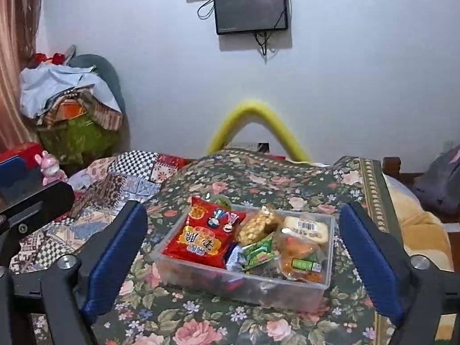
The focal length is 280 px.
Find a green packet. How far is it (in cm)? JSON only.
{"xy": [258, 252], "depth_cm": 34.8}
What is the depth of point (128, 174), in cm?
109.7
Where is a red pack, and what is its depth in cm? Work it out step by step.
Location: (206, 236)
Opposite edges: (183, 225), (230, 244)
Apparent span = sqrt((230 - 183)**2 + (244 - 225)**2) = 51 px
Actual span ~ 7.6 cm
Distance from the camera = focal length * actual span / apparent span = 280 * 7.6 / 51 = 41.7 cm
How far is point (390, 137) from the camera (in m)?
1.497
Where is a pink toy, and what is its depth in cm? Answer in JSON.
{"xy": [47, 165], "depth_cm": 95.1}
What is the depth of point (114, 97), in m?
1.637
